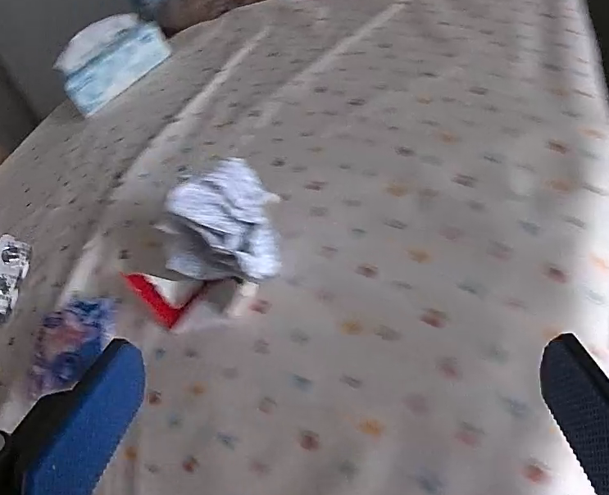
**Question:** does the surface at (291, 331) sit closer to the lens than the surface at (74, 24) does
(yes/no)
**Answer:** yes

**Question:** Report the depth value at the surface at (11, 174).
**Answer:** That's 57.0cm.

**Question:** how far behind the surface at (419, 471), depth-wise, is the surface at (247, 89)?
**Answer:** Close to 27.2cm.

**Question:** Which one is closer to the lens, the surface at (144, 306) or the surface at (483, 41), in this image?
**Answer:** It's the surface at (144, 306).

